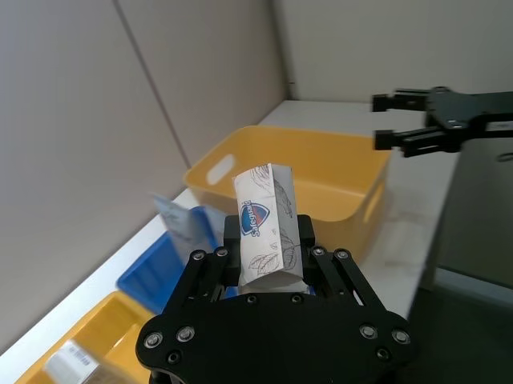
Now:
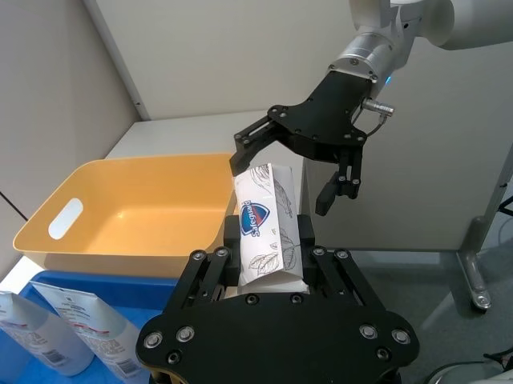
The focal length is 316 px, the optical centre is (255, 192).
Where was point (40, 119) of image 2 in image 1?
[215, 84]
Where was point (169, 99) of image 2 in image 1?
[322, 82]
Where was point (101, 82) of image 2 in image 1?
[266, 59]
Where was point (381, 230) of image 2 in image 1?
out of view
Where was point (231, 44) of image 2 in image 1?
[401, 31]
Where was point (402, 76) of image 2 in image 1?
out of view
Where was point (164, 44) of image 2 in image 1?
[332, 27]
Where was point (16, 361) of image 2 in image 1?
[170, 267]
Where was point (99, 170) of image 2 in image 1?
[254, 135]
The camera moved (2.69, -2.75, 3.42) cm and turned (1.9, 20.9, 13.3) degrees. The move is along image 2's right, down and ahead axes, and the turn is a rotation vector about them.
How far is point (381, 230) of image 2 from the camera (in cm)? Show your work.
Match in image 1: out of view, so can't triangulate
Depth ≈ 120.1 cm
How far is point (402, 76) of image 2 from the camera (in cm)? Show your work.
Match in image 1: out of view, so can't triangulate
Depth ≈ 79.3 cm
